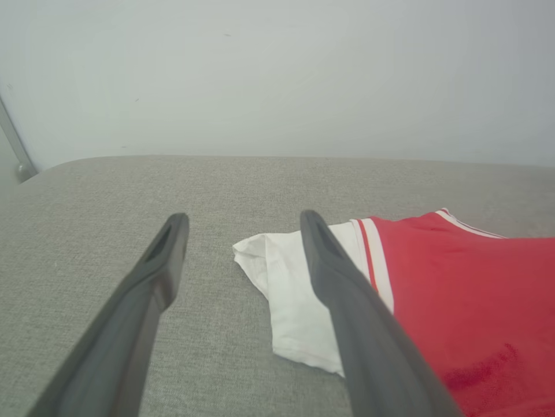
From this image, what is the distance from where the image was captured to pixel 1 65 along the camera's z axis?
0.544 metres

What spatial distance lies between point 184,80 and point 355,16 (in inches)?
13.60

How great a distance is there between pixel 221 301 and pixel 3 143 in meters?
0.766

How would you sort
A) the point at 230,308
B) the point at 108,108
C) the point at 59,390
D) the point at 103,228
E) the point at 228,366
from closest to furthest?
the point at 59,390
the point at 228,366
the point at 230,308
the point at 103,228
the point at 108,108

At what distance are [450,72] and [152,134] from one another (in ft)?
2.063

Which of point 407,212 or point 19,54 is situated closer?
point 407,212

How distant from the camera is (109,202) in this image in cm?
31.9

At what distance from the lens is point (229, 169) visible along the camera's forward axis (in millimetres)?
406

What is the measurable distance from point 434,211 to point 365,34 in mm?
371

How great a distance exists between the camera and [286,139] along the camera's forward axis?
62.1cm

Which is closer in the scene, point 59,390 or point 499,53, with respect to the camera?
point 59,390

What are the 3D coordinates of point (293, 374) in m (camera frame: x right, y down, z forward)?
(0.010, 0.102, 0.175)

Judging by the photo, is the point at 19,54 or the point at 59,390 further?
the point at 19,54

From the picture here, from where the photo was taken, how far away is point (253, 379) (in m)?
0.172

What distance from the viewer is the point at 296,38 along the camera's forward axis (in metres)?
0.510

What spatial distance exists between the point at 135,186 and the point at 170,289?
318 millimetres

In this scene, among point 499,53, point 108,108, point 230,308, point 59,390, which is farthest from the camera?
point 108,108

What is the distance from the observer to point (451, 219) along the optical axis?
0.291 meters

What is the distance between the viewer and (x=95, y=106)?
59.4cm

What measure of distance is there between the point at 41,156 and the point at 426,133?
0.929 metres

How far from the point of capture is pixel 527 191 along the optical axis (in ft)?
1.176

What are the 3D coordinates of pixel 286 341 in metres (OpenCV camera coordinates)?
(0.006, 0.087, 0.187)

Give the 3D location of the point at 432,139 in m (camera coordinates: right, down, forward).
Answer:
(0.327, -0.146, 0.609)
